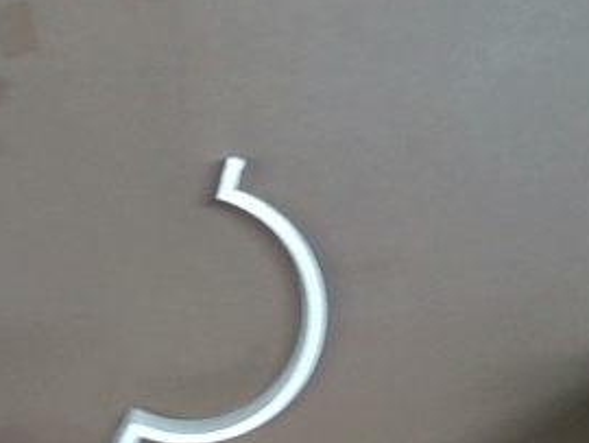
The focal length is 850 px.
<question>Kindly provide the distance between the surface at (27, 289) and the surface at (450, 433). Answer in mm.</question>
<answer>Just about 282 mm.</answer>
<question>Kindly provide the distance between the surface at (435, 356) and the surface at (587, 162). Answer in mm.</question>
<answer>Just about 149 mm.</answer>
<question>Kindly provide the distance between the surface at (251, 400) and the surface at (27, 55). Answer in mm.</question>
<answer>Just about 248 mm.</answer>
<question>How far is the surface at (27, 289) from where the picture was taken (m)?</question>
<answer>Looks like 0.497 m.</answer>
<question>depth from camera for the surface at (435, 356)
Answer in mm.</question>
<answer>About 542 mm from the camera.</answer>
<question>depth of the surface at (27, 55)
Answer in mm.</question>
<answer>Roughly 491 mm.</answer>
